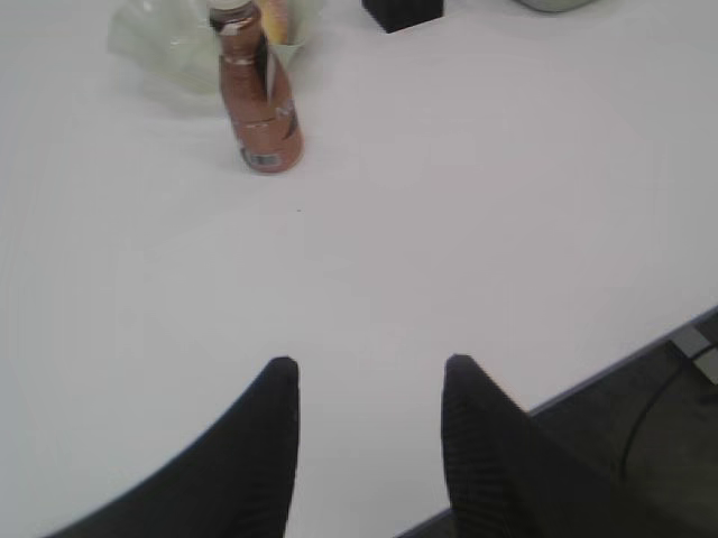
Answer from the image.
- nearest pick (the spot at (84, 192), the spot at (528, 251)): The spot at (528, 251)
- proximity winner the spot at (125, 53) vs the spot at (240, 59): The spot at (240, 59)
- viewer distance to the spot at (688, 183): 45 cm
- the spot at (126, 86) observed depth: 59 cm
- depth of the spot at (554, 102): 52 cm
